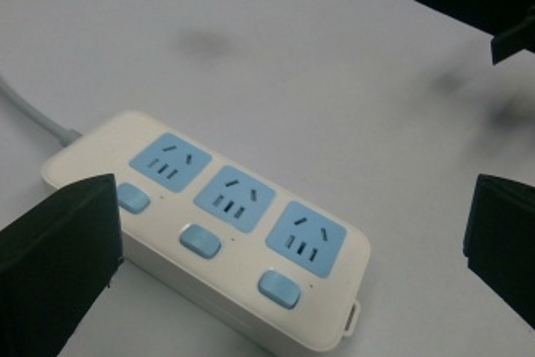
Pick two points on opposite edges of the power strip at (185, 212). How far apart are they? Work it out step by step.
Actual span ~ 17.7 cm
Opposite edges: (72, 144), (358, 316)
Span in the image = sqrt((358 - 72)**2 + (316 - 144)**2) = 334 px
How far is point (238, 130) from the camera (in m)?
0.269
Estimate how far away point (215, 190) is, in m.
0.188
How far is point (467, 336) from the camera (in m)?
0.190
